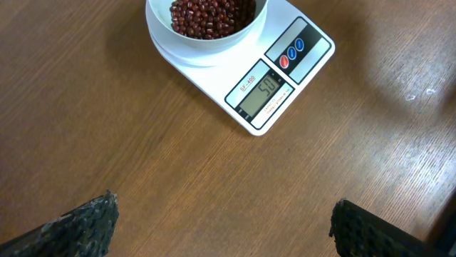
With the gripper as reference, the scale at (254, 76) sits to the right.
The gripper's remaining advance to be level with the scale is 8.1 in.
